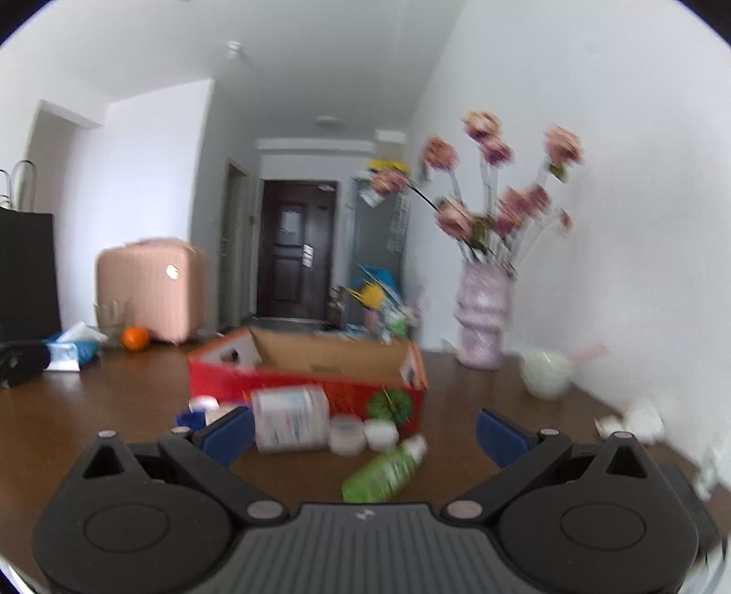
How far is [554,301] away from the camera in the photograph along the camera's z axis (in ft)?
2.522

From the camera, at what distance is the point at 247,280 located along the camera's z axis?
15.354 ft

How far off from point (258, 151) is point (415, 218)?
306.6 cm

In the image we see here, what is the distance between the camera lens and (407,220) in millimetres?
3145

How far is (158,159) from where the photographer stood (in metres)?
2.456

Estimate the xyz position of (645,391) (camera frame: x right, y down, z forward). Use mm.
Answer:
(485, 108, 438)

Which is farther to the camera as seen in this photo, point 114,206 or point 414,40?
point 114,206

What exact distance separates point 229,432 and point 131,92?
158.47 inches

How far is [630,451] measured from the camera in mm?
64

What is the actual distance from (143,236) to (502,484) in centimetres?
341.0

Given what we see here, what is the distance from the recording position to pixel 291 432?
14.08 inches

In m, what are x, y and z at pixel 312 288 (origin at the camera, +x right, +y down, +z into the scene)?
(-0.819, -0.616, 5.018)

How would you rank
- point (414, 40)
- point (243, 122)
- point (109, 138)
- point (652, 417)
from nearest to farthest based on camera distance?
1. point (652, 417)
2. point (414, 40)
3. point (109, 138)
4. point (243, 122)

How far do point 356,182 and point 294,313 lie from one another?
248.5cm

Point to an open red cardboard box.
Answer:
(320, 366)

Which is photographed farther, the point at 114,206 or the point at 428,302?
the point at 114,206

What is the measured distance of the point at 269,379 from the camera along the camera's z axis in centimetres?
43.0

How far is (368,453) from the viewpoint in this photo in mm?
377

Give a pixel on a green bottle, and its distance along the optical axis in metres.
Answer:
[384,471], 0.298 metres
